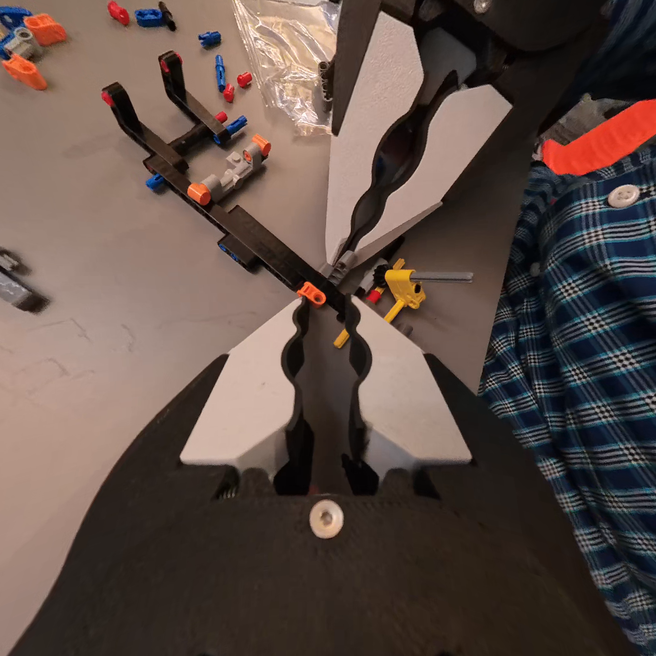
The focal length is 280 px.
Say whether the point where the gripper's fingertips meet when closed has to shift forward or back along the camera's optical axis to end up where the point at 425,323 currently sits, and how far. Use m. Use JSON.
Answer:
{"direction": "forward", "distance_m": 0.022}

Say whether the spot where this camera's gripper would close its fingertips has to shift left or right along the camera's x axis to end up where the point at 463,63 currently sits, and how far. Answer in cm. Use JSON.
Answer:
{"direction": "right", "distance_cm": 5.7}

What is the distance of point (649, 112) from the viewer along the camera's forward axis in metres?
1.12

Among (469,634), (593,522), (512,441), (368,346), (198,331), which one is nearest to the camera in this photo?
(469,634)

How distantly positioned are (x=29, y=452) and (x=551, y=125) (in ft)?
2.70

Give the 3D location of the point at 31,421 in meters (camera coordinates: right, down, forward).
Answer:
(-0.120, 0.038, 0.111)

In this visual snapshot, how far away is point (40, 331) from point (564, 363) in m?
0.26

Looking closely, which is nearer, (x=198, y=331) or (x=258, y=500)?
(x=258, y=500)

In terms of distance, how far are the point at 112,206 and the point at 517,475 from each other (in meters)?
0.20

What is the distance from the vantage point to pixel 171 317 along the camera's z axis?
0.443 feet

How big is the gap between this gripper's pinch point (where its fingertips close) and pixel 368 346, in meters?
0.06

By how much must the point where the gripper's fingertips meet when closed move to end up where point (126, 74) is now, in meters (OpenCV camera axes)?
(-0.117, -0.131, 0.008)

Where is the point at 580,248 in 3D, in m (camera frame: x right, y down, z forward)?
(0.129, -0.041, 0.141)

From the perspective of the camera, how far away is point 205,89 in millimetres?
171

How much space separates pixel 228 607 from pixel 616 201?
0.687ft

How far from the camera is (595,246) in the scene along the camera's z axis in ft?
0.45

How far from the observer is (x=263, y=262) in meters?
0.15

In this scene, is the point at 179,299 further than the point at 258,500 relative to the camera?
Yes

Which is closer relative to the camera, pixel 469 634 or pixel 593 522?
pixel 469 634

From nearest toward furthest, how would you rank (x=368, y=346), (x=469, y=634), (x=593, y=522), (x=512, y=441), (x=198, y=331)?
1. (x=469, y=634)
2. (x=512, y=441)
3. (x=368, y=346)
4. (x=198, y=331)
5. (x=593, y=522)

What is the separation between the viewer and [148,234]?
0.464 feet

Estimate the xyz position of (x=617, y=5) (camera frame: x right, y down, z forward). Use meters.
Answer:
(0.162, -0.180, 0.154)

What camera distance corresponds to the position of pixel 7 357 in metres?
0.11

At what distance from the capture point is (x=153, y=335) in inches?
5.15

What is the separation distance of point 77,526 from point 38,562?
0.048 ft

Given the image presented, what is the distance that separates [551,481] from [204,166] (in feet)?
0.91

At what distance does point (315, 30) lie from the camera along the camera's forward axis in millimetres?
204
